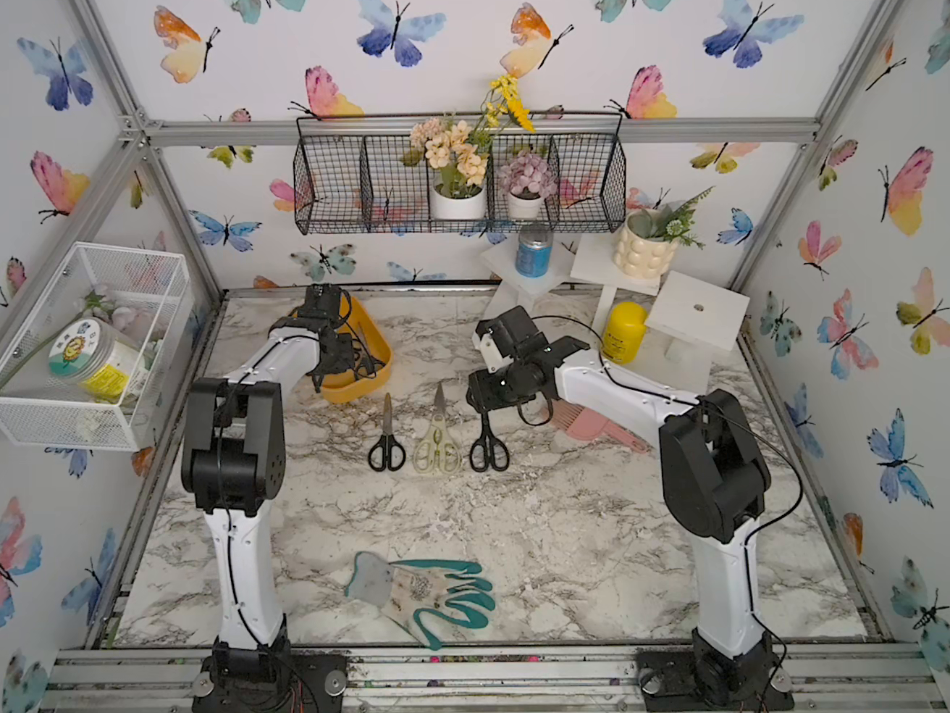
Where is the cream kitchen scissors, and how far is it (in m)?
(438, 448), 0.983 m
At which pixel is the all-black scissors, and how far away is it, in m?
(486, 452), 0.983 m
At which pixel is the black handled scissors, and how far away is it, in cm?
(389, 451), 98.3 cm
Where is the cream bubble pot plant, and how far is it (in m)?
(644, 251), 0.891 m
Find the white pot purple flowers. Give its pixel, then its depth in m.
(528, 180), 0.898 m
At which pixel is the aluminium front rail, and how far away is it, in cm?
(82, 684), 76.5 cm
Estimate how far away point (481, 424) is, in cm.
102.0
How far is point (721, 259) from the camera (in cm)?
118.6
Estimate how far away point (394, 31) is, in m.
0.861
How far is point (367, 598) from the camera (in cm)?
81.6
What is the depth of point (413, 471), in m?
0.964
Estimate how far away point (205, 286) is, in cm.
122.0
